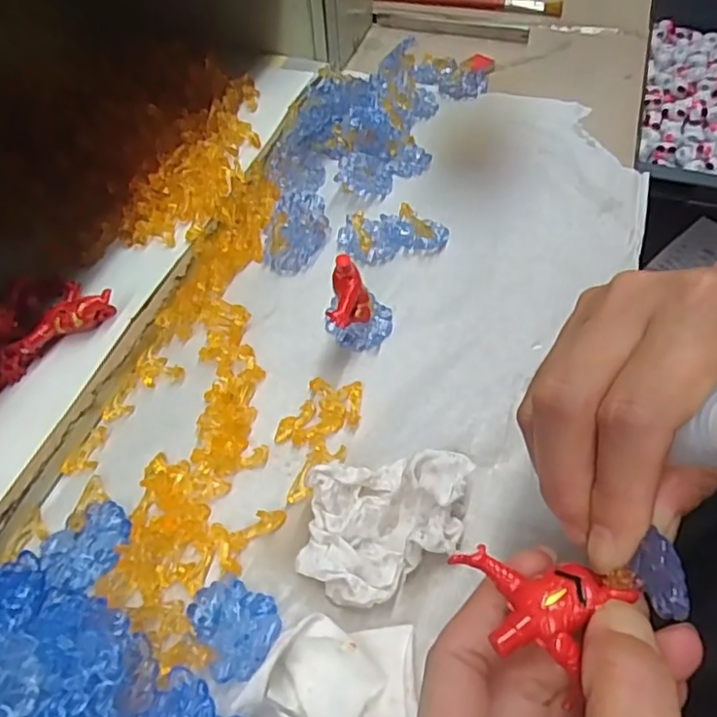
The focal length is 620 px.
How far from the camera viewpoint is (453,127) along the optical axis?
1.364 feet

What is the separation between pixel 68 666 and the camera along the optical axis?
7.48 inches

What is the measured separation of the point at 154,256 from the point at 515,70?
0.308 metres

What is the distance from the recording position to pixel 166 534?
0.237 meters

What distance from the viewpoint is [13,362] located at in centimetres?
27.1

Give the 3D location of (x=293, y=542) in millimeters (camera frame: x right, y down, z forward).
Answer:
(-25, 72, 243)

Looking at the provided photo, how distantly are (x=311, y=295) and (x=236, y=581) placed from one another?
15.0 centimetres

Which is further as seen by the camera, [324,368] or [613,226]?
[613,226]

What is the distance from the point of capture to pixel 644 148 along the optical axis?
773 mm

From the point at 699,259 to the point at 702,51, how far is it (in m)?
0.453

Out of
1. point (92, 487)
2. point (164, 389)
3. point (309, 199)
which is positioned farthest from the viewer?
point (309, 199)

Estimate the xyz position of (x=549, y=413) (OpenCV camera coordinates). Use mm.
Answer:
(50, 14, 163)

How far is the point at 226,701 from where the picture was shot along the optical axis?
20.8 centimetres

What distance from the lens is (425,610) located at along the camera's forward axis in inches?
8.80

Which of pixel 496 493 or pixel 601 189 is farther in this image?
pixel 601 189

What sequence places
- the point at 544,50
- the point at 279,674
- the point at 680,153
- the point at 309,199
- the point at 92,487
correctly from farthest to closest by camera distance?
the point at 680,153 > the point at 544,50 > the point at 309,199 > the point at 92,487 > the point at 279,674

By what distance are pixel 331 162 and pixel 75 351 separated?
198mm

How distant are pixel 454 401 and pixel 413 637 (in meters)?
0.102

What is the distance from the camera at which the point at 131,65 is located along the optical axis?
0.384m

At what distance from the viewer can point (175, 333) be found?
309mm

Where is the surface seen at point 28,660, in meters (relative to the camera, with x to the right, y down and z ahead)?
(-0.098, 0.089, 0.185)

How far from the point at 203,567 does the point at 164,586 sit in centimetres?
1.5

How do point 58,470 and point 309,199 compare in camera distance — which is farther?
point 309,199
